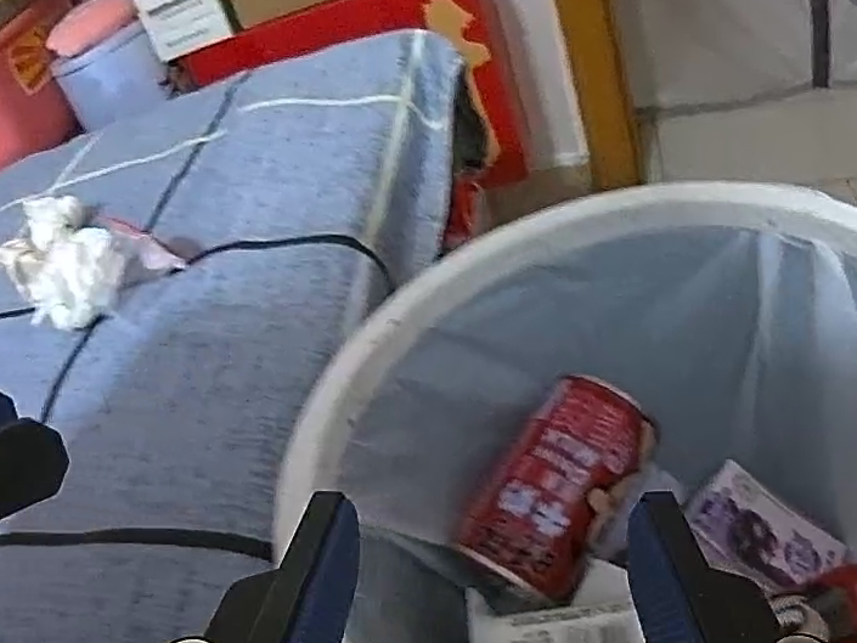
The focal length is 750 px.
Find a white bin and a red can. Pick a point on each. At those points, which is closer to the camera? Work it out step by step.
White bin: pixel (671, 292), depth: about 30.8 cm
Red can: pixel (529, 522), depth: about 26.9 cm
Compare the depths: 26.9 < 30.8
Answer: red can
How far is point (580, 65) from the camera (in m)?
1.04
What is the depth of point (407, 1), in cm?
83.8
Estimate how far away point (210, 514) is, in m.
0.23
